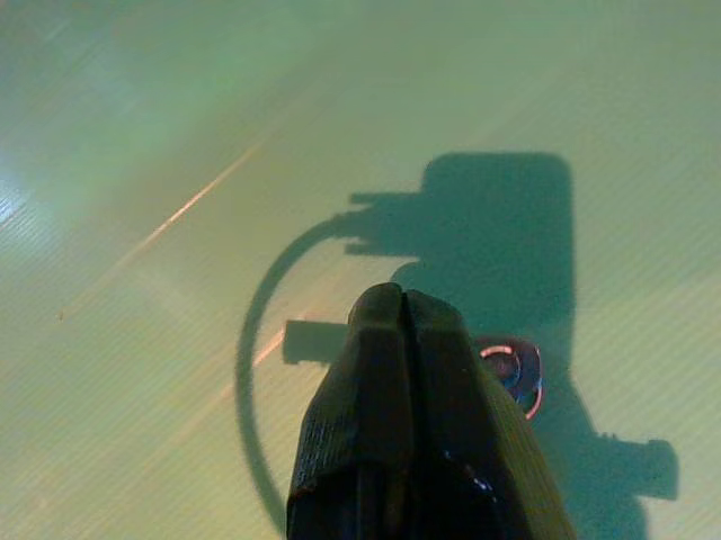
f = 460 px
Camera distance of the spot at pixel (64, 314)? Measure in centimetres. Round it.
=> 17
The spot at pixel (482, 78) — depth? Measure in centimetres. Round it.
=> 16
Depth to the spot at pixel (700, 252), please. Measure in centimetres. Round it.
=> 13
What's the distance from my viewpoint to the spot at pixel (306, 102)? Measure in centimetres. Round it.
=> 18
